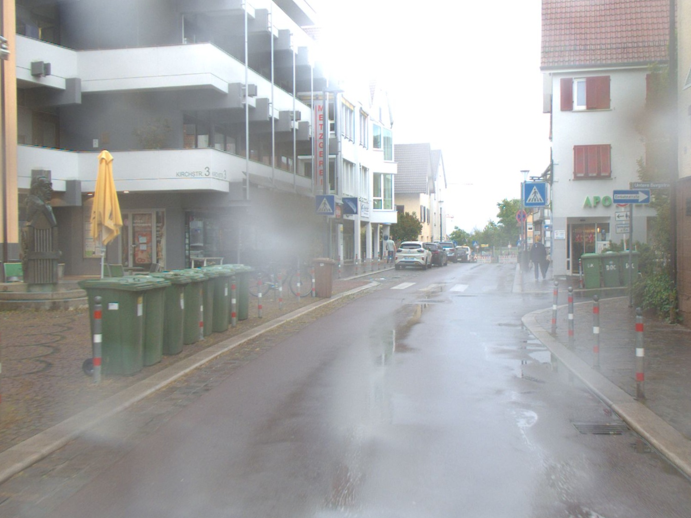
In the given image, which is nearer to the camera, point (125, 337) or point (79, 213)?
point (125, 337)

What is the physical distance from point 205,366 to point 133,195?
20522mm

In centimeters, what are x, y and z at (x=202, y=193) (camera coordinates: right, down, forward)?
(-538, -235, 2831)

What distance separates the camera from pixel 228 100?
2800cm

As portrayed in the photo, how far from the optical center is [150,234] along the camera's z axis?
94.8 ft

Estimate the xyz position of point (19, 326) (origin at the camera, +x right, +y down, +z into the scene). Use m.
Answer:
(-5.84, 1.15, 13.65)

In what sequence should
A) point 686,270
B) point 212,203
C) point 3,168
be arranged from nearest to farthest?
point 686,270
point 3,168
point 212,203

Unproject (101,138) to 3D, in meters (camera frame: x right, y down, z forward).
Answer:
(-9.38, -4.43, 29.13)

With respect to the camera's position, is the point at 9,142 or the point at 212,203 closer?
the point at 9,142

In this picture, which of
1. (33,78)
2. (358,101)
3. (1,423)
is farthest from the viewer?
(358,101)

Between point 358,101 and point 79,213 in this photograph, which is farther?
point 358,101

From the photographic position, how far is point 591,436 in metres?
6.24

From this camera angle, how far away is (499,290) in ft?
82.0

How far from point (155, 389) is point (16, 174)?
19.2 metres

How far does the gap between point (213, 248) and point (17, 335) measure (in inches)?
751

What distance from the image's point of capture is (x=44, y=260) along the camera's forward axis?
54.4 ft

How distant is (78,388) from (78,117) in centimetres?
2351

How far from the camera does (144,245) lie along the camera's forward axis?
2889 centimetres

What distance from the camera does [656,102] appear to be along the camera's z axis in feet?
82.3

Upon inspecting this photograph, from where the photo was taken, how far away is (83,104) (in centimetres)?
2912

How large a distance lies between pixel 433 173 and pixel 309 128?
4362 centimetres

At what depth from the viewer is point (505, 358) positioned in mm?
10724

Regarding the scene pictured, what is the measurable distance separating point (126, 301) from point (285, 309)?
8950 millimetres
